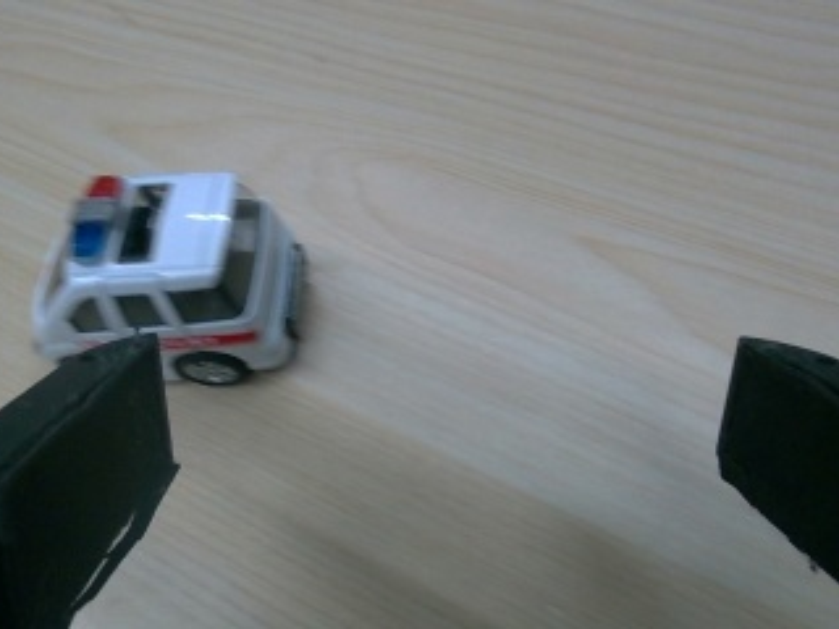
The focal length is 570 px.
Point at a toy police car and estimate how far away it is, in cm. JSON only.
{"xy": [166, 279], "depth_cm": 11.7}
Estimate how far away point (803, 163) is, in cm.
16.2
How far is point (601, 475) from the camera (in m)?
0.124
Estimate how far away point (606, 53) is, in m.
0.193
